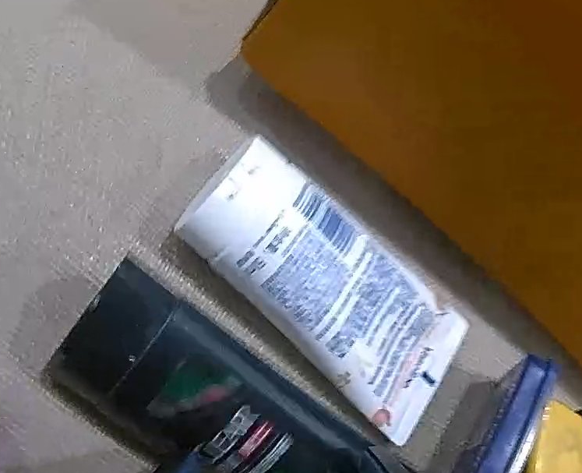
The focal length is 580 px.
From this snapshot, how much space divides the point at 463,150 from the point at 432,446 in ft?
0.349

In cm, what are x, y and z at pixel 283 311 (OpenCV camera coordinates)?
(-0.2, 2.0, 15.8)

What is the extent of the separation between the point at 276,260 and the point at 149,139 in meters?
0.059

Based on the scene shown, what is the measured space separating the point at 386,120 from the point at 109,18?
0.099 m

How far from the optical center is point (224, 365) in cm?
13.3

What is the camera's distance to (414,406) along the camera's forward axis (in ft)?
0.608

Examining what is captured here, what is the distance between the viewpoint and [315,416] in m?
0.142

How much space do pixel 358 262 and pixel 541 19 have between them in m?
0.088

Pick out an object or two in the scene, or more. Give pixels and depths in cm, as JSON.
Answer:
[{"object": "beige sofa seat", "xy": [2, 115], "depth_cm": 15.5}, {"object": "dark spray can", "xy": [191, 395], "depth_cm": 13.1}]

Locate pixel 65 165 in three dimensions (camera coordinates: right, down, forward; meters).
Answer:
(-0.065, -0.022, 0.161)

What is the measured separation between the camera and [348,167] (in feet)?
0.703

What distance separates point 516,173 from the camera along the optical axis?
0.182 metres

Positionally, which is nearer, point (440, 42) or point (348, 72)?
point (440, 42)

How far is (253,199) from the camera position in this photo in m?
0.153

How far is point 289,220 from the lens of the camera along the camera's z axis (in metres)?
0.158

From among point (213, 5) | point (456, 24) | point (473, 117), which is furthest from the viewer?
point (213, 5)

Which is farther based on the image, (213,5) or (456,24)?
(213,5)

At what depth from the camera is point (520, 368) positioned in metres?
0.194
